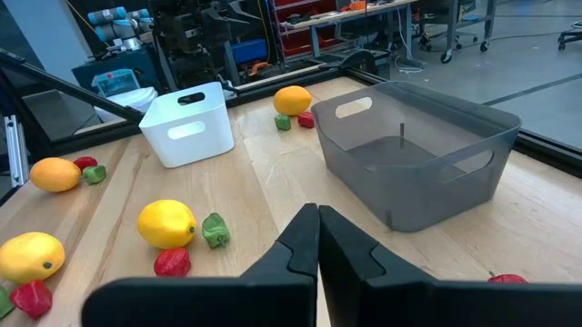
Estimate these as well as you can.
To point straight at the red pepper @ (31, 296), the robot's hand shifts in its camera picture down.
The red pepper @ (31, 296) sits 27.3 centimeters from the camera.
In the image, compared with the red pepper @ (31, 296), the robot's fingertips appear higher.
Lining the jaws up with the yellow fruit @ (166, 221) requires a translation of 13.9 centimeters to the left and 10.3 centimeters down.
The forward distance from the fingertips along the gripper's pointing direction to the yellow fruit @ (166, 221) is 16.5 centimeters.
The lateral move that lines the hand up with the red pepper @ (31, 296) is 25.5 centimeters to the left.
